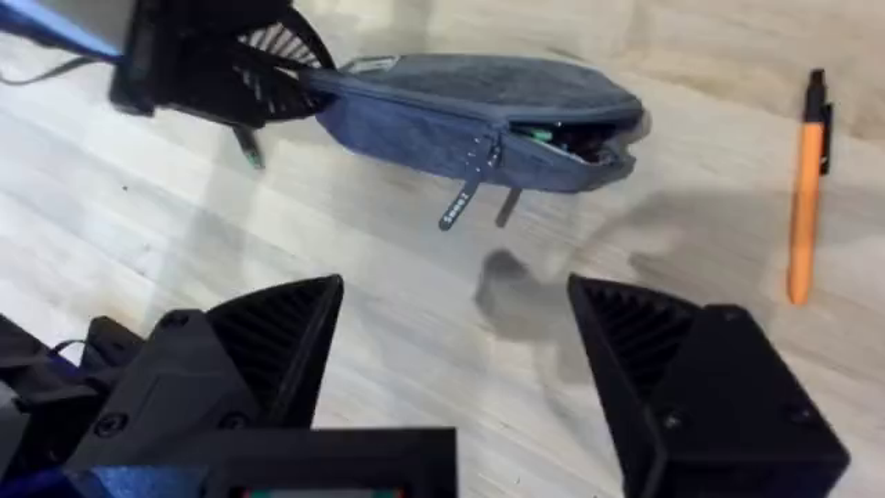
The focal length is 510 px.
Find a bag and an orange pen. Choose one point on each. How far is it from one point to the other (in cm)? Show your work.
Bag: pixel (470, 116), depth ≈ 29.2 cm
Orange pen: pixel (805, 187), depth ≈ 30.9 cm
Gap across the image ≈ 20.9 cm
Depth gap = 30.9 − 29.2 = 1.7 cm
Distance = √(gap across the image² + depth gap²) = √(20.9² + 1.7²) = 21.0 cm
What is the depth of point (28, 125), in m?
0.554
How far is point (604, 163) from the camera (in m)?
0.294
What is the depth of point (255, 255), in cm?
46.0
